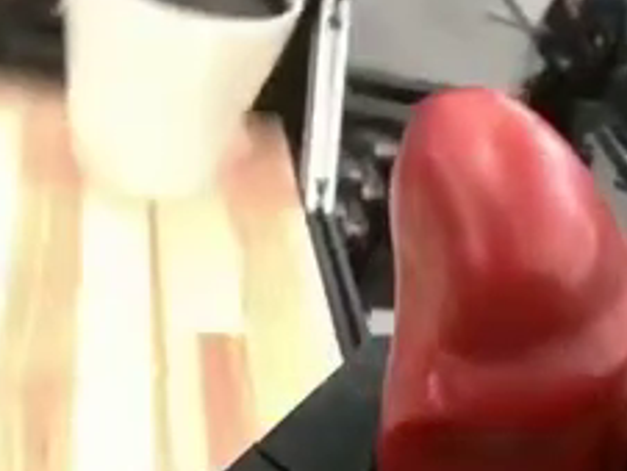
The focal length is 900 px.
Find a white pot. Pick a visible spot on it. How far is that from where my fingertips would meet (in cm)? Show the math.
Where the fingertips would meet: at (486, 376), depth ≈ 11.0 cm
White pot: at (167, 62), depth ≈ 48.2 cm
Ahead = object depth - fingertip depth = 48.2 - 11.0 = 37.2 cm
Right of the fingertips ≈ -13.6 cm
Down from the fingertips ≈ -10.4 cm
Straight-line distance = sqrt(ahead^2 + right^2 + down^2) = sqrt(37.2^2 + (-13.6)^2 + (-10.4)^2) = 41.0 cm
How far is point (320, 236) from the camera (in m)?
0.588
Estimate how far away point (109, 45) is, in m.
0.483
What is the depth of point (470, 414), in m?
0.074
